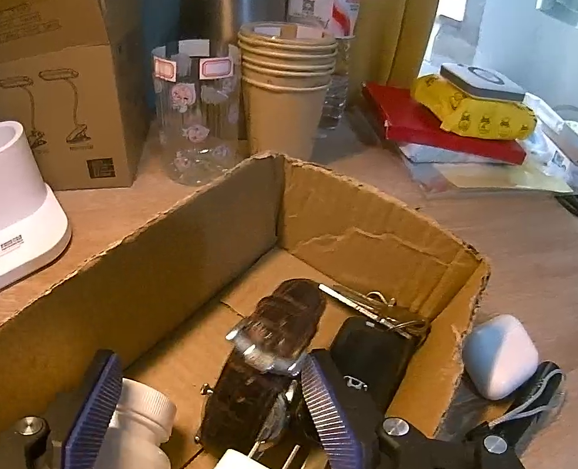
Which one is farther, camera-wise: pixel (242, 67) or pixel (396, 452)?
Pixel (242, 67)

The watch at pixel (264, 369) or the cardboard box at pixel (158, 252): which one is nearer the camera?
The watch

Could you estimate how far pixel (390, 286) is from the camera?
Approximately 0.193m

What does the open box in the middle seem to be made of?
It seems to be made of brown corrugated cardboard.

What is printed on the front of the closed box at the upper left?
It has line drawings of what look like desk lamps and a small dark square code.

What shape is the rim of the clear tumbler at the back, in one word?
Round

